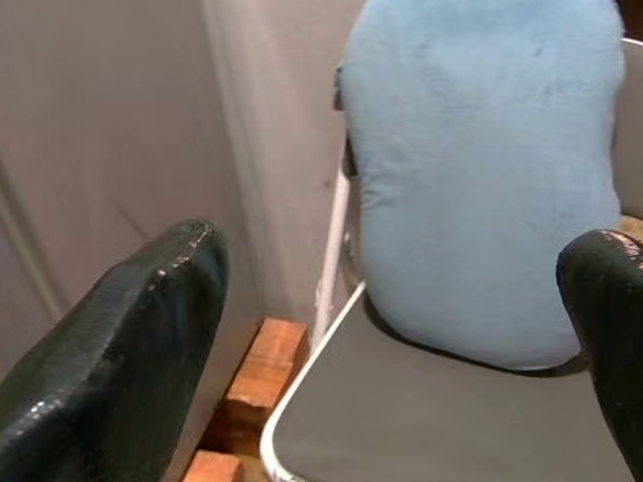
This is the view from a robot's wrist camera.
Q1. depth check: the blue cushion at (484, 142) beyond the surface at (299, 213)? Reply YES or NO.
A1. NO.

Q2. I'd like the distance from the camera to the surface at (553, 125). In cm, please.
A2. 50.9

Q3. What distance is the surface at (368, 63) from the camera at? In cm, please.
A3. 56.3

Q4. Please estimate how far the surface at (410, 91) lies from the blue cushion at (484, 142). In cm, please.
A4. 9.5

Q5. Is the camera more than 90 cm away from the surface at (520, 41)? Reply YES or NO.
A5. NO.

